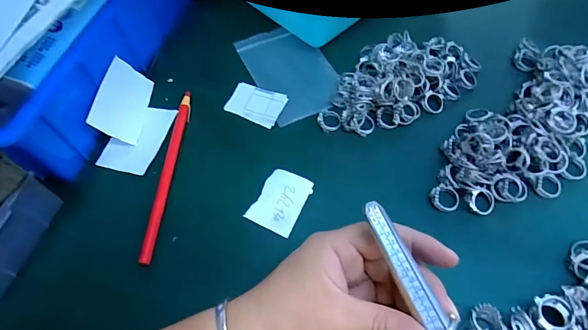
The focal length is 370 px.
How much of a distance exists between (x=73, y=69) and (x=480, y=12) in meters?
0.445

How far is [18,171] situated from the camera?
252 millimetres

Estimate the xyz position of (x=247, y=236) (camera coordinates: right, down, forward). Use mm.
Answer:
(-37, 57, 296)

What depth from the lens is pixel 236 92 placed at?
36.2 cm

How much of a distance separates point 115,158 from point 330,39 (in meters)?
0.246

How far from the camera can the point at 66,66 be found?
285mm

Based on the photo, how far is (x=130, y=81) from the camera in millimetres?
349

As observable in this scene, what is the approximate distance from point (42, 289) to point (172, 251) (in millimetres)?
108

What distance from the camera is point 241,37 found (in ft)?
1.321

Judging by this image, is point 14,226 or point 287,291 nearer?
point 287,291

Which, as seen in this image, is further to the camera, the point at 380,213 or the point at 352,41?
the point at 352,41

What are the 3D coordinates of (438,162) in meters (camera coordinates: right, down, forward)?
(0.127, -0.002, 0.323)

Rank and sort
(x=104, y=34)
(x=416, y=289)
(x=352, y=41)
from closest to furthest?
(x=416, y=289), (x=104, y=34), (x=352, y=41)

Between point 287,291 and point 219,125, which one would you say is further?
point 219,125

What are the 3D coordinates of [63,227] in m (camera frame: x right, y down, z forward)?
(-0.193, 0.052, 0.308)

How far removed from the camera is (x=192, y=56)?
1.281ft

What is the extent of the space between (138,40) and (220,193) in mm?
177

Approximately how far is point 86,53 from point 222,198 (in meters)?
0.162

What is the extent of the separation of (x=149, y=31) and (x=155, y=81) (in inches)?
1.98

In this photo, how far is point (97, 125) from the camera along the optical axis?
313mm

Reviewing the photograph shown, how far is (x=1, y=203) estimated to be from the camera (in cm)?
25.2

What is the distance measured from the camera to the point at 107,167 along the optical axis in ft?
1.072

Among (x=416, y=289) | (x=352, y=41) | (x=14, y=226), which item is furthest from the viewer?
(x=352, y=41)
